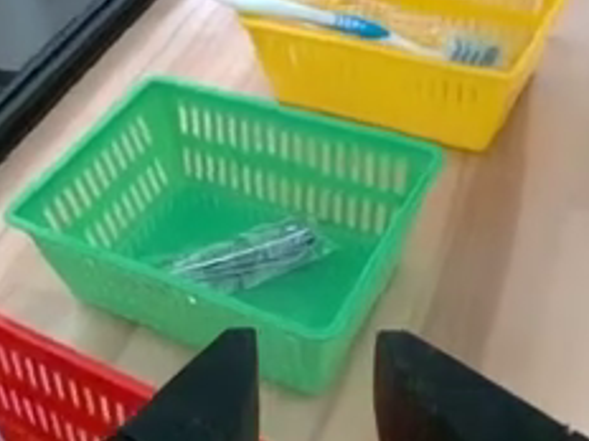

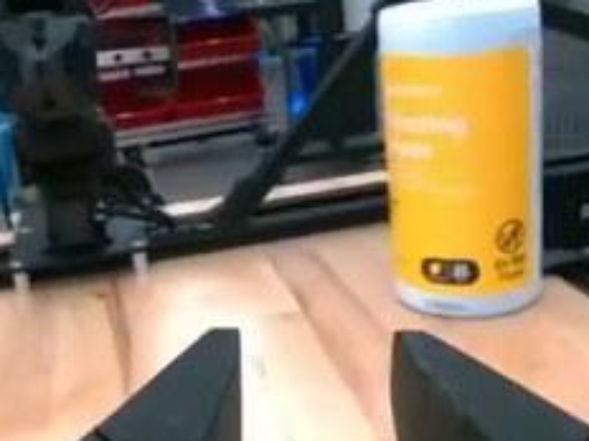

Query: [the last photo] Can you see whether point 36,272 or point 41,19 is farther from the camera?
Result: point 36,272
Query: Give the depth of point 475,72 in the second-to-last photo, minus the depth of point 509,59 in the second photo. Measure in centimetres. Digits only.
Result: -13.1
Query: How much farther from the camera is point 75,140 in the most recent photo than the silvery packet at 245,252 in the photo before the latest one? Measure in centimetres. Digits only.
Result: 33.4
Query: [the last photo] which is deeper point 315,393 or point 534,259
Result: point 534,259
